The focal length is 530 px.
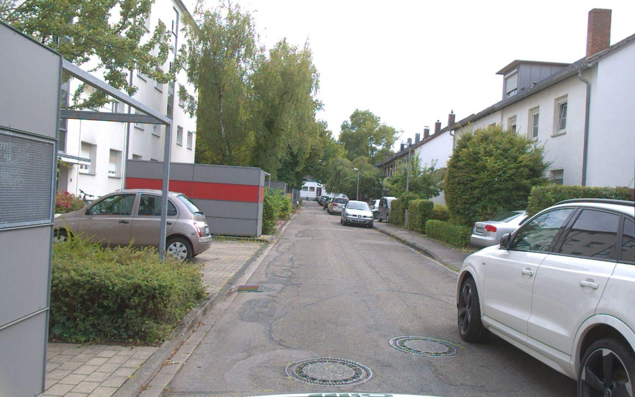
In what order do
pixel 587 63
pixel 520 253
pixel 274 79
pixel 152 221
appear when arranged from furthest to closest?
pixel 274 79 → pixel 587 63 → pixel 152 221 → pixel 520 253

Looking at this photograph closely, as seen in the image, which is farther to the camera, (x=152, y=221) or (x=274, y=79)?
(x=274, y=79)

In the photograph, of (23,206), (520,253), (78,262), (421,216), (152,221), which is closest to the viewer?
(23,206)

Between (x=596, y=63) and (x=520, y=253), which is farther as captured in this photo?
(x=596, y=63)

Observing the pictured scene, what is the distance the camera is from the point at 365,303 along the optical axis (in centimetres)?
772

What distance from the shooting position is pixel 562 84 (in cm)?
2020

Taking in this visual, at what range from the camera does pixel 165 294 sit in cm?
538

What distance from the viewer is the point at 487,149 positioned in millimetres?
18337

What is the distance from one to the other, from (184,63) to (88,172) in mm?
19412

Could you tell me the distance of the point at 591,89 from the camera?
59.0 feet

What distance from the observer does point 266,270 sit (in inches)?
434

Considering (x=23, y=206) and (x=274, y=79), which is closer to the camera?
(x=23, y=206)

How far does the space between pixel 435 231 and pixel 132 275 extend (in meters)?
18.1

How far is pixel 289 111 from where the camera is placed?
32020 mm

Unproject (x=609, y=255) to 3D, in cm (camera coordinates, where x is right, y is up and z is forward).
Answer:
(204, -41, 381)

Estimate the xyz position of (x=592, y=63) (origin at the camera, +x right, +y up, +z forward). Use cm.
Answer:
(882, 412, 1747)

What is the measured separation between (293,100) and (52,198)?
32.6 m

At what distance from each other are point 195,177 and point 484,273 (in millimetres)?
13746

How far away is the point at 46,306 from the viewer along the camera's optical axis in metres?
3.50

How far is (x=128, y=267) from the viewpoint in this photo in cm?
558

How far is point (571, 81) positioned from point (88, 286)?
18847 mm

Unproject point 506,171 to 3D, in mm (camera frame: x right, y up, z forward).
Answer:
(6230, 753, 18054)

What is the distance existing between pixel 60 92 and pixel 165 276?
7.97 ft
